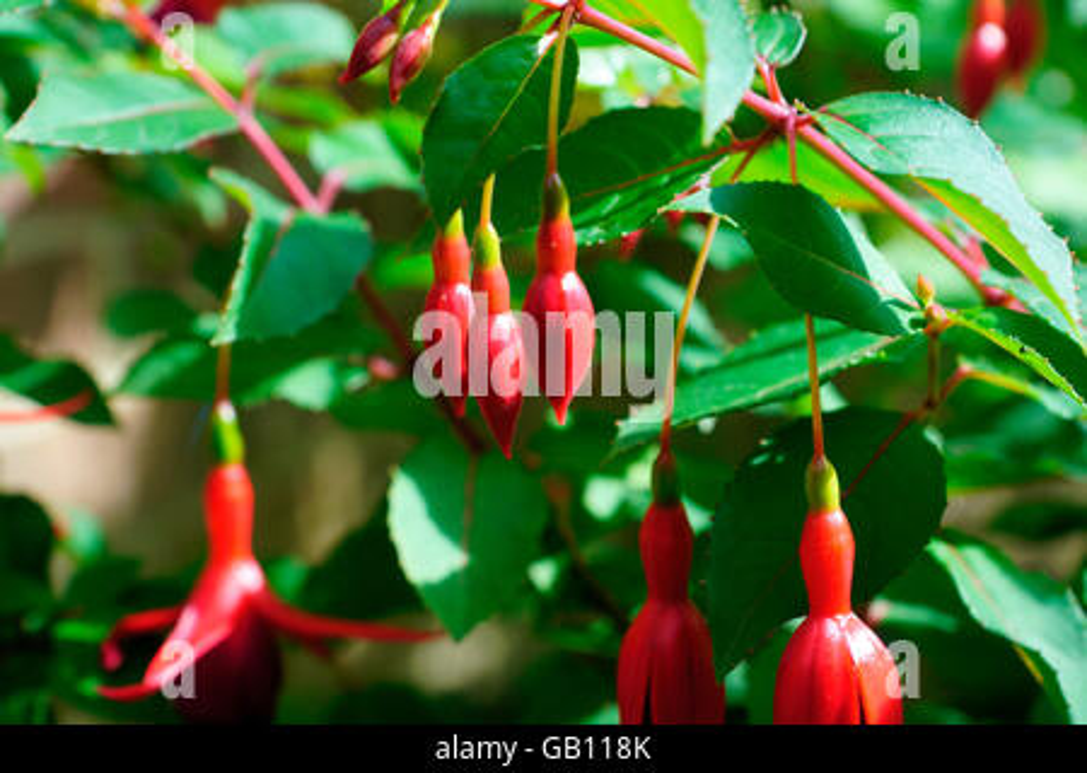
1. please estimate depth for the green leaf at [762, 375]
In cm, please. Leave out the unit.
25.5
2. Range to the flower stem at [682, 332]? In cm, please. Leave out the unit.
24.0
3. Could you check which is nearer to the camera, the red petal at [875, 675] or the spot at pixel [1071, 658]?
red petal at [875, 675]
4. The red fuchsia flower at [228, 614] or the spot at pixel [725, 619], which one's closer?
spot at pixel [725, 619]
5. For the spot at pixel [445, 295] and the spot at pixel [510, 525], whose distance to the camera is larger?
spot at pixel [510, 525]
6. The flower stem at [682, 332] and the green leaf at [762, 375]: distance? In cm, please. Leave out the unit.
2.1
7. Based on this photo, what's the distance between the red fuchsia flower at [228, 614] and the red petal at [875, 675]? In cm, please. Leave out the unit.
12.2
